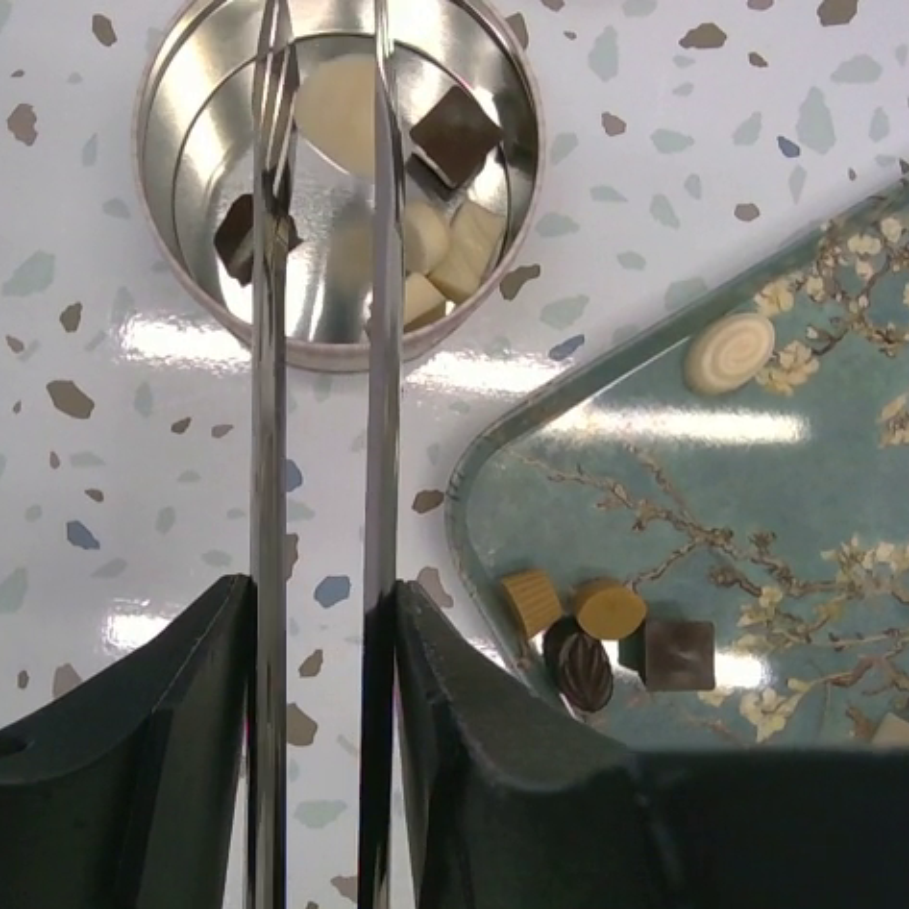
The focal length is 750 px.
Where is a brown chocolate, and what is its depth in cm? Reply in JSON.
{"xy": [454, 139], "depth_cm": 27.5}
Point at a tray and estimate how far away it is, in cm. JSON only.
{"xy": [783, 510], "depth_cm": 30.0}
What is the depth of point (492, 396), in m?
0.30
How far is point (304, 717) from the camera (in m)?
0.31
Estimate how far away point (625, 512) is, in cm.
30.0
